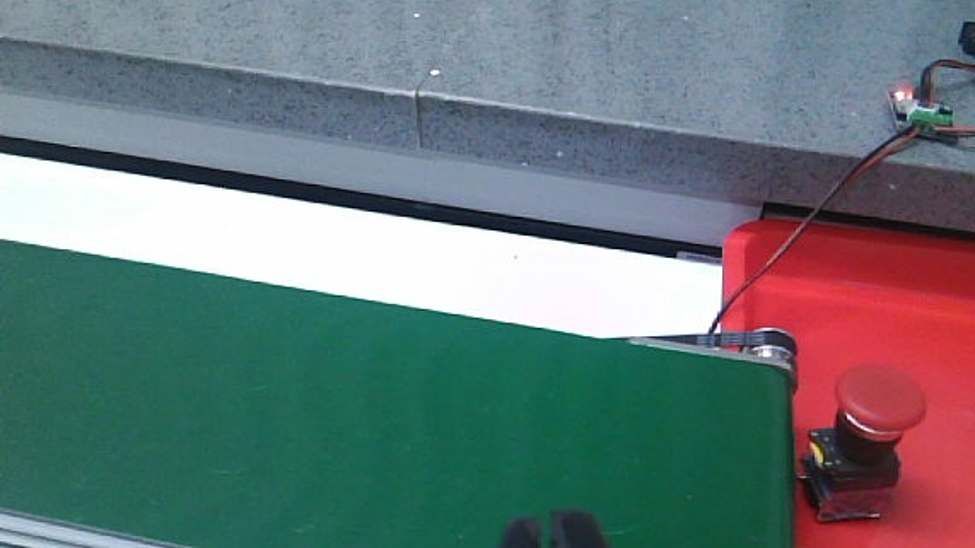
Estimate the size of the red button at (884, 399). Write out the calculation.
Real size ≈ 3.7 cm
Edge pixels: (837, 399), (924, 399)
Size in the image = 924 − 837 = 87 px
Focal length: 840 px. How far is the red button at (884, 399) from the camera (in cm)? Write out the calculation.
Depth = focal length × real size ÷ size in the image = 840 × 3.7 ÷ 87 = 35.7 cm
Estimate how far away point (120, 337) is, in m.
0.387
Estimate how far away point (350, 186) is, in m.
0.587
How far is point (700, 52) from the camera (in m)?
0.573
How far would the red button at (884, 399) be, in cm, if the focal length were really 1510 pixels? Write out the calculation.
Depth = focal length × real size ÷ size in the image = 1510 × 3.7 ÷ 87 = 64.2 cm
